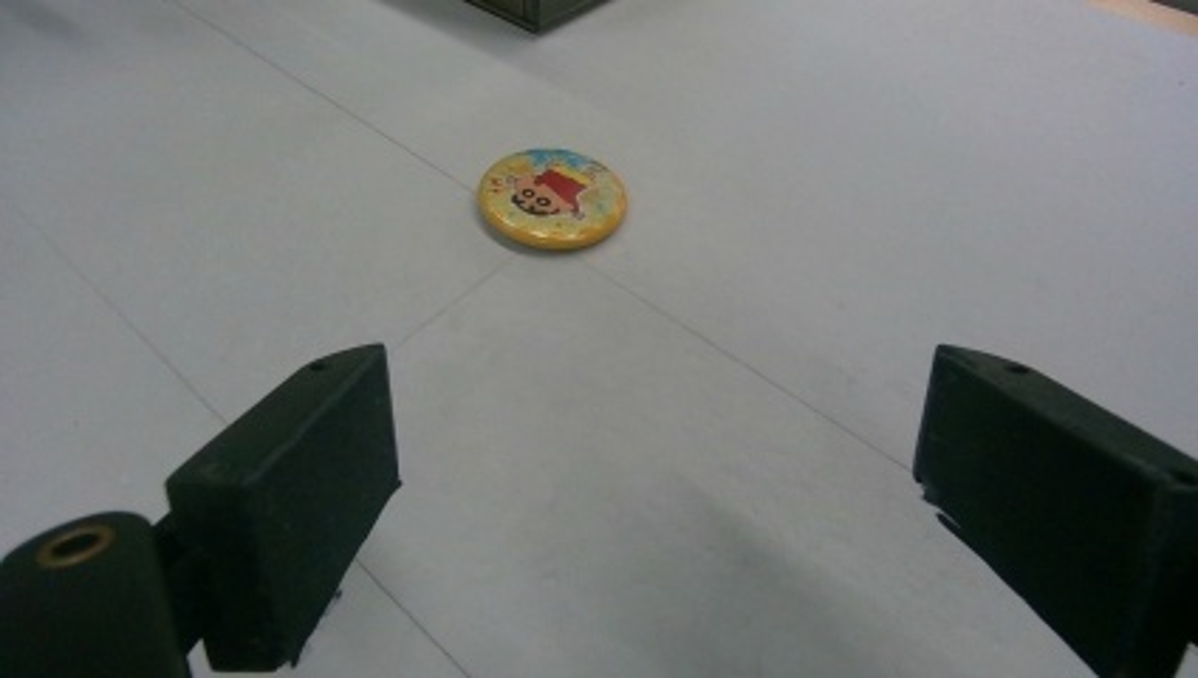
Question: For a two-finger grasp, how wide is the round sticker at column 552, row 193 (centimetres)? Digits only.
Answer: 4.3

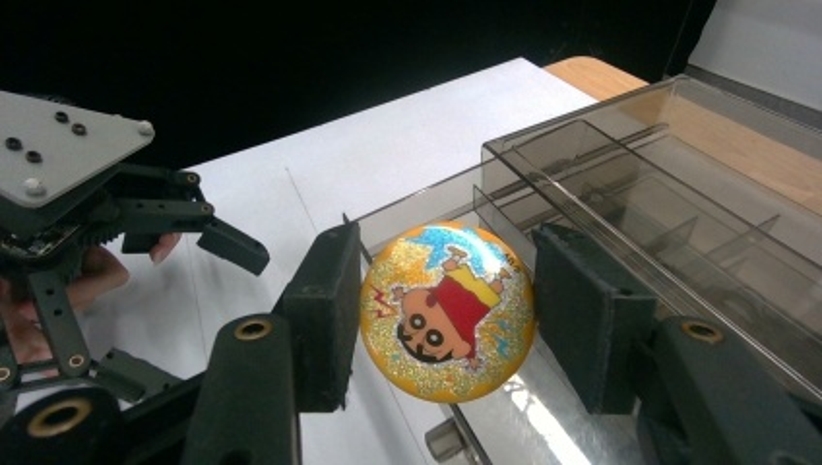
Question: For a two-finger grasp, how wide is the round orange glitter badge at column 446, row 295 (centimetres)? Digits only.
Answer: 3.6

